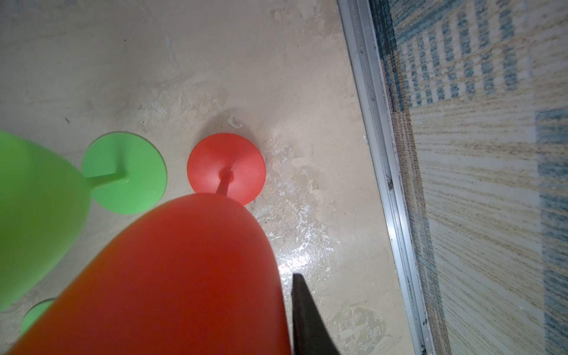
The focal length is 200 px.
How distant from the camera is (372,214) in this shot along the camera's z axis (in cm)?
24.2

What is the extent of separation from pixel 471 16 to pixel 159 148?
0.285 metres

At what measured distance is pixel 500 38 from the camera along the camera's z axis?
0.464ft

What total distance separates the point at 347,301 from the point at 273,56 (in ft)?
0.931

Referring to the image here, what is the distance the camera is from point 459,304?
25.9cm

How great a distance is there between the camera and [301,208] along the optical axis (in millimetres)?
227

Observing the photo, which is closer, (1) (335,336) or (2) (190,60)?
(2) (190,60)

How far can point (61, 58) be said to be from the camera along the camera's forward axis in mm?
175

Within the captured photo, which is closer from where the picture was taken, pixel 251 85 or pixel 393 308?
pixel 251 85

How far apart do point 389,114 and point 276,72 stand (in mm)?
170

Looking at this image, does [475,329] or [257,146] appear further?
[475,329]

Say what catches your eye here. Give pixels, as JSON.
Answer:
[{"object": "bowl", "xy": [184, 277]}]

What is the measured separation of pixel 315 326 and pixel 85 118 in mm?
245

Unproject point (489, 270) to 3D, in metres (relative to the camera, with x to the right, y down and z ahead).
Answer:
(0.213, 0.092, 0.204)

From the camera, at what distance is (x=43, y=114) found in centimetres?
18.0

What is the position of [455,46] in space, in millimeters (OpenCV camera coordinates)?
(149, -103, 171)

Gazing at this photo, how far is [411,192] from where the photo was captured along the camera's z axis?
11.13 inches

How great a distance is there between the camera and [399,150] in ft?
0.917
